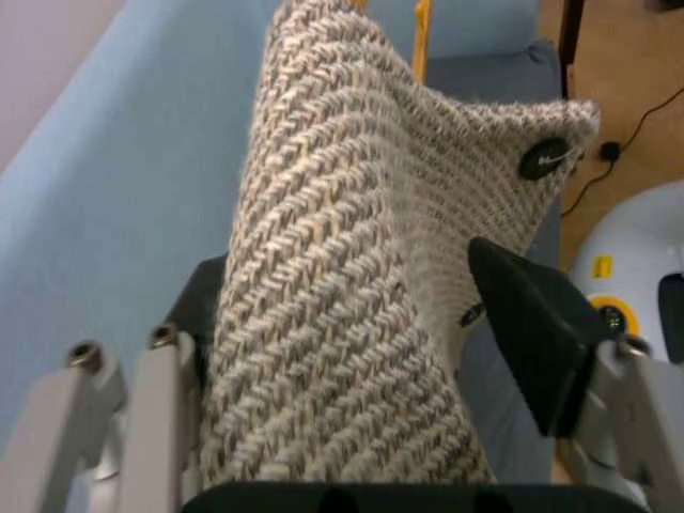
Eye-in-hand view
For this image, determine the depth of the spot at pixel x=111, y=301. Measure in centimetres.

About 55.5cm.

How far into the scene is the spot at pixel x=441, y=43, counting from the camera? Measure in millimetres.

About 699mm.

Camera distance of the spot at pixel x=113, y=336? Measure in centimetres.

About 55.6cm.

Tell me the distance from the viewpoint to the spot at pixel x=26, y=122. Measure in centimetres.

About 57.4cm.

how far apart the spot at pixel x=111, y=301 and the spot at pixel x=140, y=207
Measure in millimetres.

About 126mm.

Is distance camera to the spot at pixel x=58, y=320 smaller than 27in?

Yes.

